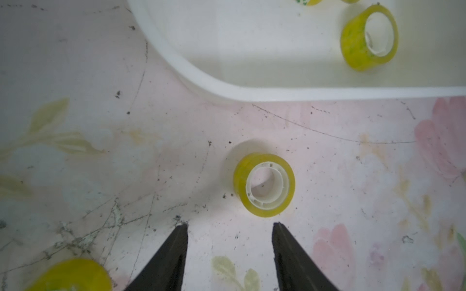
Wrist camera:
Can I get the width of the yellow roll seen at [266, 206]?
48 mm
Guess how far the yellow roll seen at [266, 206] is from the lens.
126 mm
